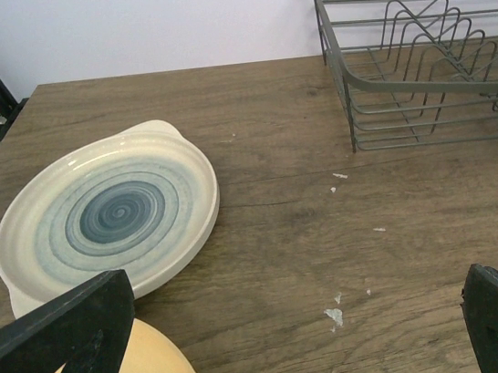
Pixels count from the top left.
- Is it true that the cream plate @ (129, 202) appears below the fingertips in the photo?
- No.
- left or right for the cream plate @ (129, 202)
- The answer is left.
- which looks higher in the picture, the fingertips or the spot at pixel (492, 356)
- The fingertips are higher in the picture.
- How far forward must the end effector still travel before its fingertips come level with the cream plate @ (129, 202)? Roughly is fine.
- About 0.22m along the axis.
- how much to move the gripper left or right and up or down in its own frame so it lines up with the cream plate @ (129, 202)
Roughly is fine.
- Go 0.16m to the left and 0.11m down.
